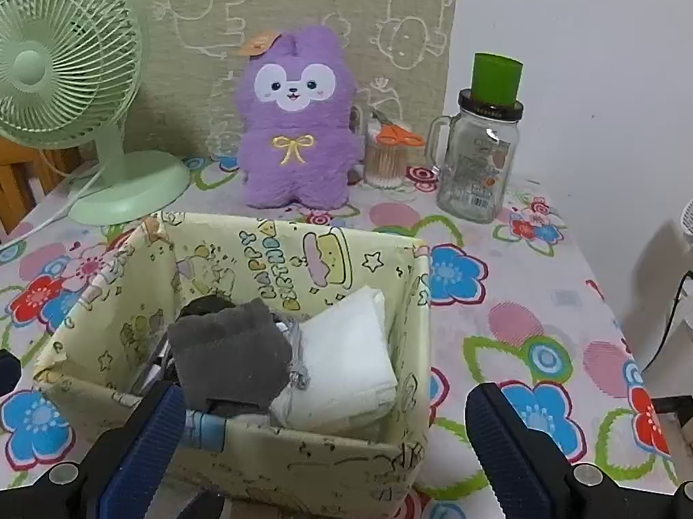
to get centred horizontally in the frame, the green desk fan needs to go right.
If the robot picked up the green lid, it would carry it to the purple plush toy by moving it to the left in the frame.
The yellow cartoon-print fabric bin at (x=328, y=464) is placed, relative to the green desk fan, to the right in this shot.
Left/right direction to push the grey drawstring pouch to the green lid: right.
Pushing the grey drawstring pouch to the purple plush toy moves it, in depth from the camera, farther
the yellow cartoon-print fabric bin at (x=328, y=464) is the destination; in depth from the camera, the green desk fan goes closer
